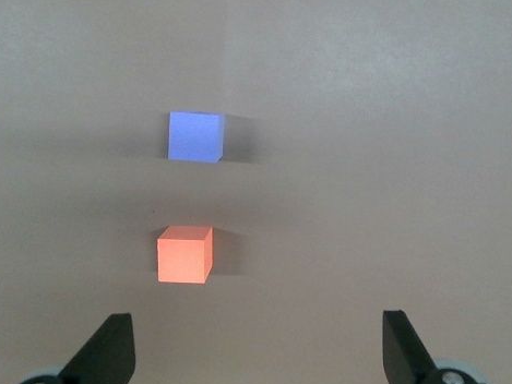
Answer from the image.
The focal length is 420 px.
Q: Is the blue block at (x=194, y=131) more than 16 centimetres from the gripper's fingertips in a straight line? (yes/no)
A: Yes.
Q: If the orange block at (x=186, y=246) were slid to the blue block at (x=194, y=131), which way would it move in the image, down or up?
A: up
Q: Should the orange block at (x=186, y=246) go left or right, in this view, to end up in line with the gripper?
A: right
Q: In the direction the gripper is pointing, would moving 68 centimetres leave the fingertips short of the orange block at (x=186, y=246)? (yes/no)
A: No.
